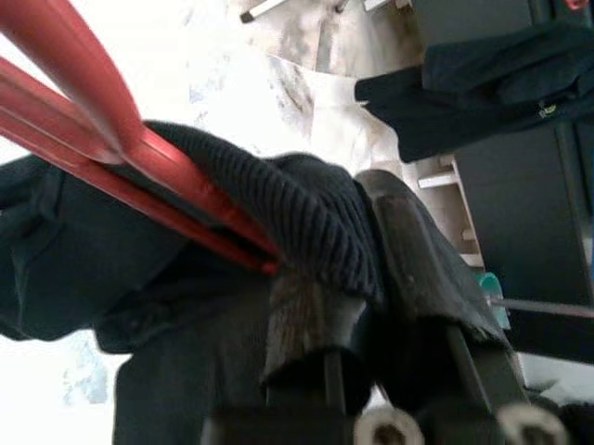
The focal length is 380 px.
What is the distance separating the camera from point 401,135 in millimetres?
1104

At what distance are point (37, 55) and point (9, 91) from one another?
0.026 m

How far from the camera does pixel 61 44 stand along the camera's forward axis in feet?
0.232

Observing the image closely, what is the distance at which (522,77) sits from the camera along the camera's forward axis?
805 millimetres

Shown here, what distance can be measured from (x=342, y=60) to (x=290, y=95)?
0.289 m

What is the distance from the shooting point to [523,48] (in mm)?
774

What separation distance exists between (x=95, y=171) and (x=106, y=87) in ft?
0.093

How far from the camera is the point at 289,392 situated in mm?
72

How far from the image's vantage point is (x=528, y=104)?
856 millimetres

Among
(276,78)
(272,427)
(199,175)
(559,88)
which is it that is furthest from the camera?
(276,78)

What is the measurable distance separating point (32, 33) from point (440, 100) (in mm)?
997

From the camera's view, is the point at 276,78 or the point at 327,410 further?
the point at 276,78

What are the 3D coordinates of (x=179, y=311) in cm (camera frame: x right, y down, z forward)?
(-4.3, 3.4, 13.6)

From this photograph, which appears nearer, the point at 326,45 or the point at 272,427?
the point at 272,427

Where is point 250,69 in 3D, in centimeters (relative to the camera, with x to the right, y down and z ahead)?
(-12.5, -39.6, 98.9)

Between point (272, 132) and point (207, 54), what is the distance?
251 mm

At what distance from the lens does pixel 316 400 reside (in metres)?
0.070

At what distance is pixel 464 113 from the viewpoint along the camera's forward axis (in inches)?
37.47

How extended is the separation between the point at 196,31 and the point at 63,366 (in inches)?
30.79

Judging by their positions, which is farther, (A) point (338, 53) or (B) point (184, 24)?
(A) point (338, 53)

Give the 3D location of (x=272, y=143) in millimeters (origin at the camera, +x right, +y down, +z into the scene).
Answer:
(-67, -205, 1021)

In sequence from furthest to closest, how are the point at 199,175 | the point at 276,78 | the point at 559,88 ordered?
the point at 276,78 > the point at 559,88 > the point at 199,175

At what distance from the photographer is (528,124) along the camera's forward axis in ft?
2.896
